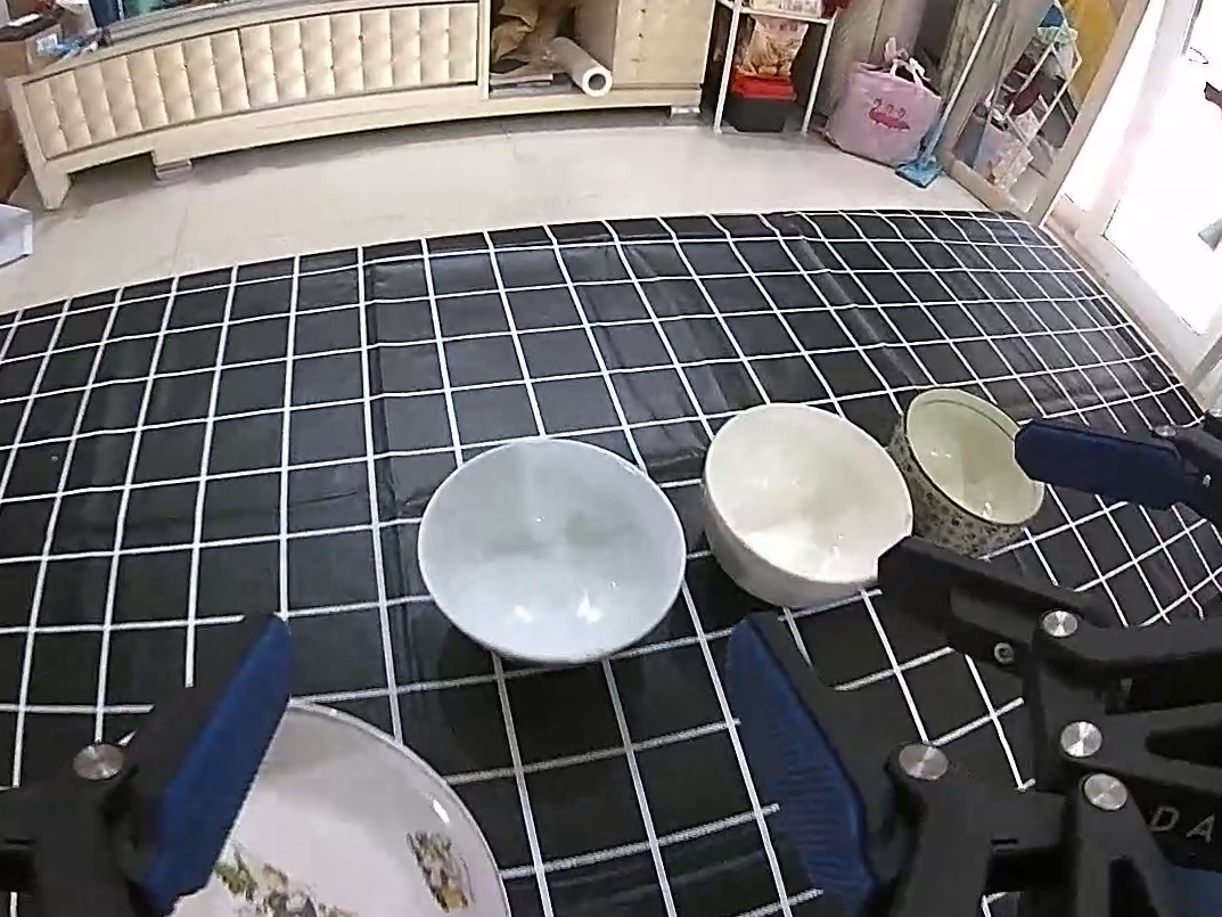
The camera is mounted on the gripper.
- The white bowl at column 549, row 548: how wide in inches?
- around 4 inches
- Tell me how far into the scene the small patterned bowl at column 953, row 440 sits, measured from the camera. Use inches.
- around 14 inches
